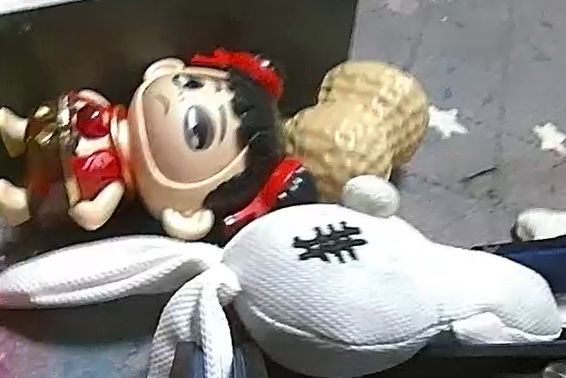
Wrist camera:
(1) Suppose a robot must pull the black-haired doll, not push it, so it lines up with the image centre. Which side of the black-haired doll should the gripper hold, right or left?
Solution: right
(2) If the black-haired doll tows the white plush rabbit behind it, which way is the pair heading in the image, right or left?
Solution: left
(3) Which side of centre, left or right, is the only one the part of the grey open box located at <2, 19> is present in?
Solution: left
